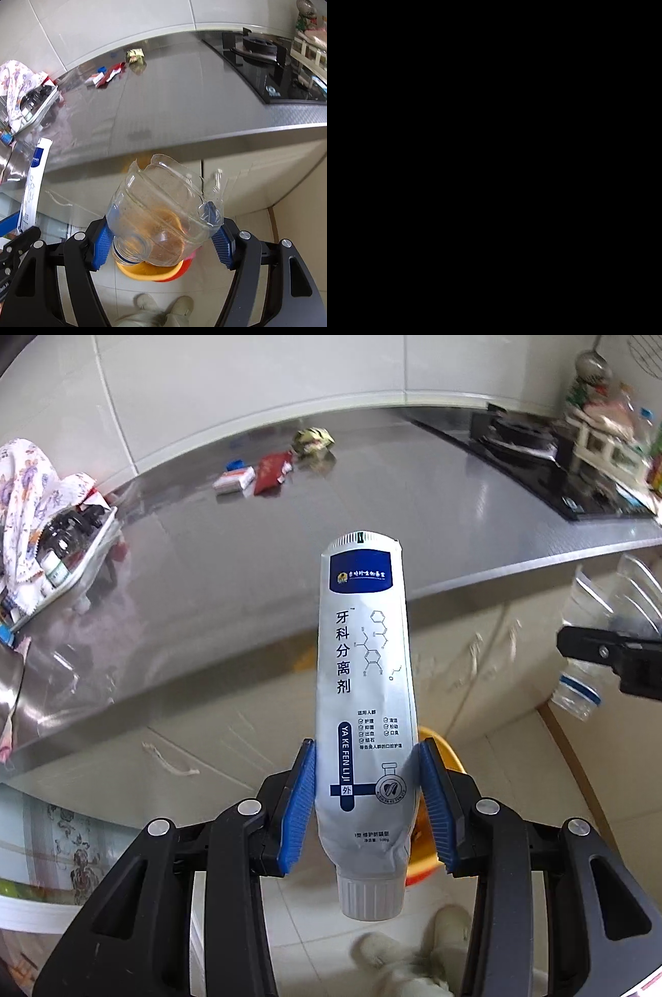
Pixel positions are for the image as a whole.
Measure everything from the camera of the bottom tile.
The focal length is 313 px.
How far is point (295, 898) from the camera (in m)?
0.697
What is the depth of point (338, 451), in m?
0.419
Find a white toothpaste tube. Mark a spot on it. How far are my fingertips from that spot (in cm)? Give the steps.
Where the fingertips would meet: at (367, 751), depth ~ 13.1 cm
White toothpaste tube: at (366, 692), depth ~ 11.1 cm
Ahead = object depth - fingertip depth = 11.1 - 13.1 = -2.0 cm
Right of the fingertips ~ 0.0 cm
Down from the fingertips ~ -2.7 cm
Total distance = sqrt(ahead**2 + right**2 + down**2) = sqrt((-2.0)**2 + 0.0**2 + (-2.7)**2) = 3.4 cm
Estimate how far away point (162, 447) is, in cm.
38.4
